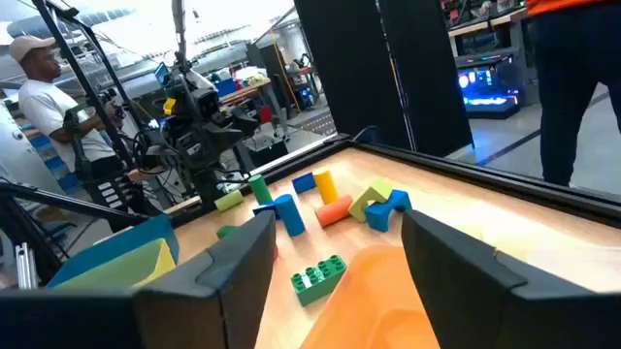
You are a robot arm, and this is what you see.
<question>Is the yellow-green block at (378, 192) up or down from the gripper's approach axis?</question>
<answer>down</answer>
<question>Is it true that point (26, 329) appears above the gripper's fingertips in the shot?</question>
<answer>no</answer>
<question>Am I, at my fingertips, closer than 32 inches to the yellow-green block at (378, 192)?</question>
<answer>yes</answer>
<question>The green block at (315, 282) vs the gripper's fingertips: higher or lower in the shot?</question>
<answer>lower</answer>
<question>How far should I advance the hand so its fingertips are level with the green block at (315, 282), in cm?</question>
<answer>19.7</answer>
